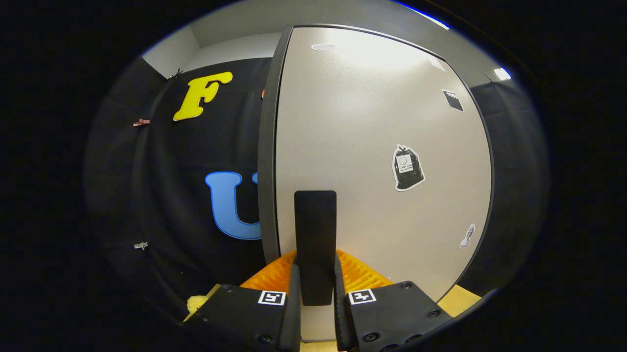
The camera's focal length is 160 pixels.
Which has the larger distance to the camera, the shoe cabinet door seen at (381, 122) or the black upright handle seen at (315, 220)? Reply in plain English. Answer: Given the shoe cabinet door seen at (381, 122) and the black upright handle seen at (315, 220), the farther one from the lens is the shoe cabinet door.
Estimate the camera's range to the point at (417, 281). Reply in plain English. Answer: Measured from the camera, the point at (417, 281) is 150 mm away.
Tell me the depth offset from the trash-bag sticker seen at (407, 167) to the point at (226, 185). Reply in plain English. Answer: The point at (226, 185) sits deeper in the scene than the trash-bag sticker seen at (407, 167), by 391 mm.
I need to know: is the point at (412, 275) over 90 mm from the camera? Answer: yes
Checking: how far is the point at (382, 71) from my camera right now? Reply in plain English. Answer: Looking through the camera, the point at (382, 71) is about 146 mm away.
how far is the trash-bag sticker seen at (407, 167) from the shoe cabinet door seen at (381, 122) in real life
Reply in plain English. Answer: The distance of the shoe cabinet door seen at (381, 122) from the trash-bag sticker seen at (407, 167) is about 59 mm.
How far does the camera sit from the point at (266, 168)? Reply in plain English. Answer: Along the camera's viewing axis, the point at (266, 168) is 140 mm out.
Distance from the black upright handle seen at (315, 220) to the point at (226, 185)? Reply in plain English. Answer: distance from the point at (226, 185) to the black upright handle seen at (315, 220) is roughly 551 mm
